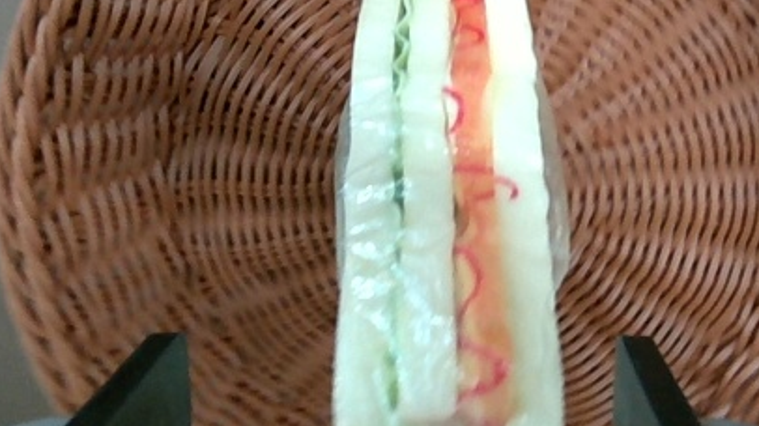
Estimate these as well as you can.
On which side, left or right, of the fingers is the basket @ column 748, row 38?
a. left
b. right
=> b
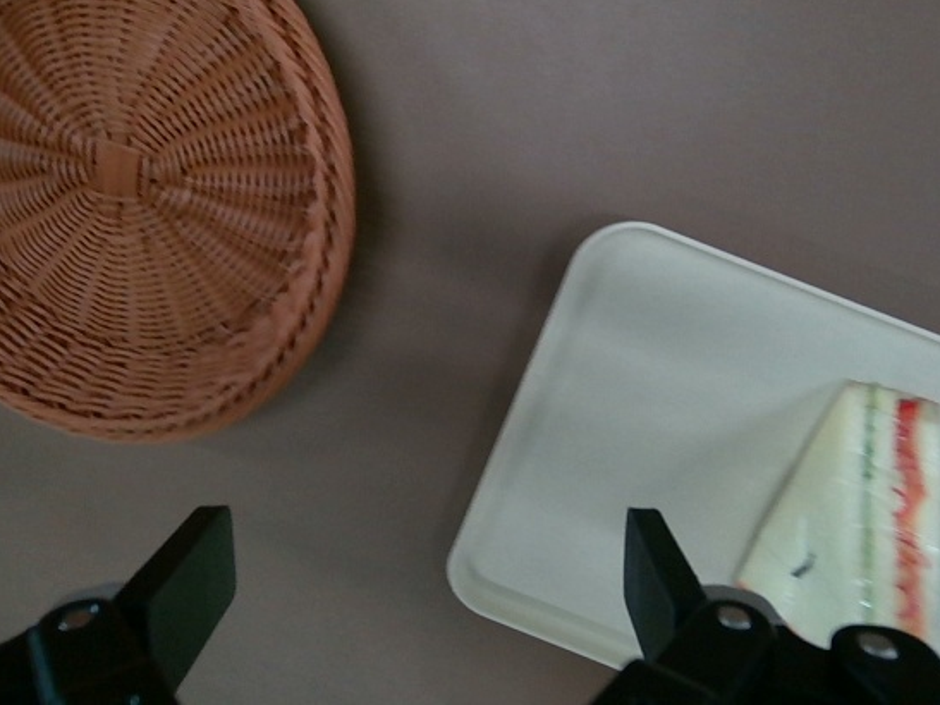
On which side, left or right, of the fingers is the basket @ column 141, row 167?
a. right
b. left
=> b
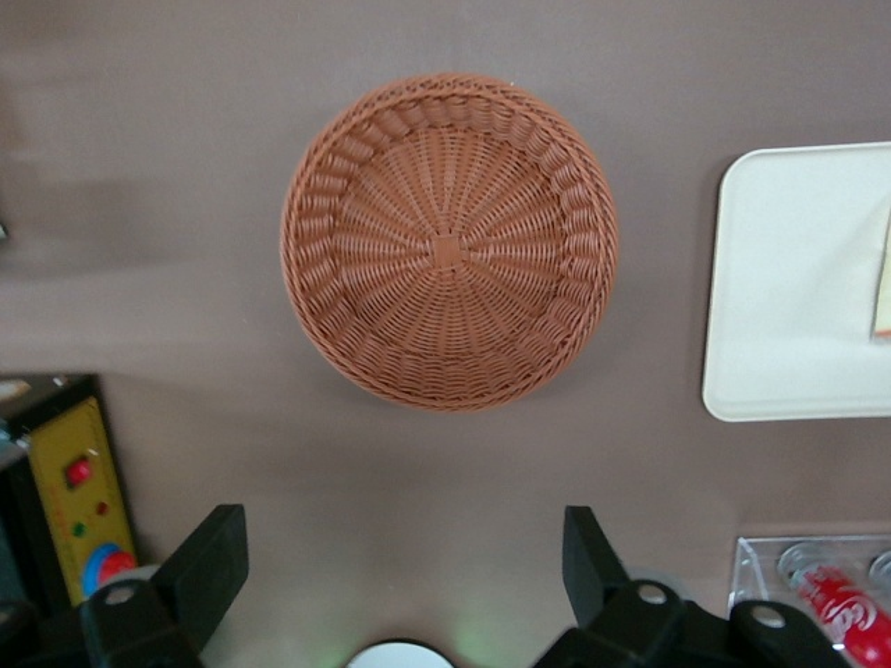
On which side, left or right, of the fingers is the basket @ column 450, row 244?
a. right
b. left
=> a
